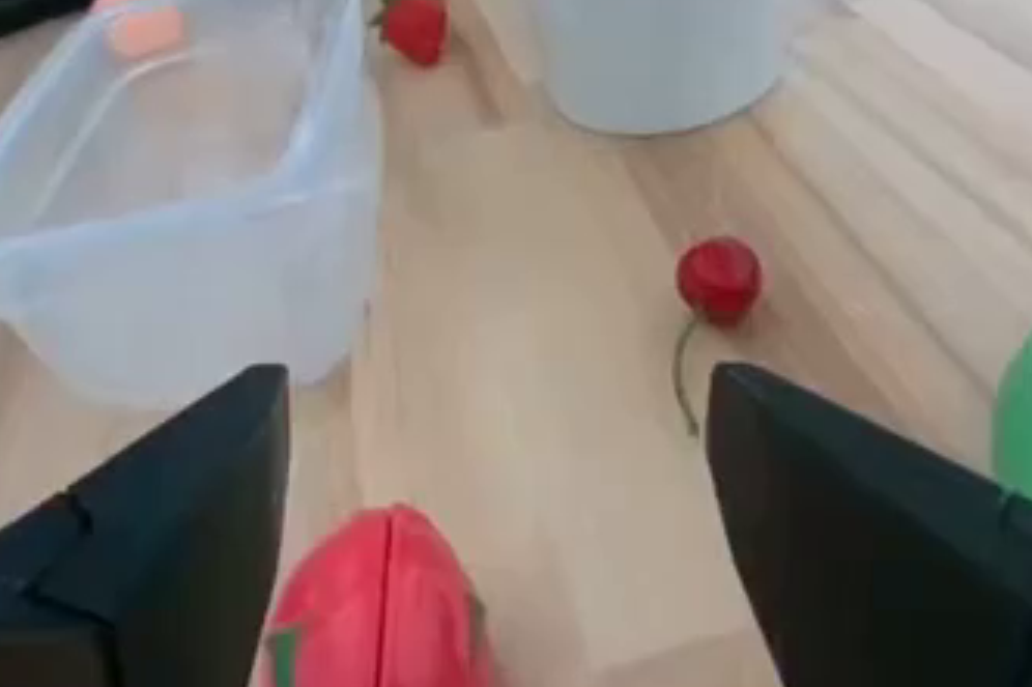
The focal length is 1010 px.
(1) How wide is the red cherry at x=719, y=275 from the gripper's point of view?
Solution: The red cherry at x=719, y=275: about 2.2 centimetres.
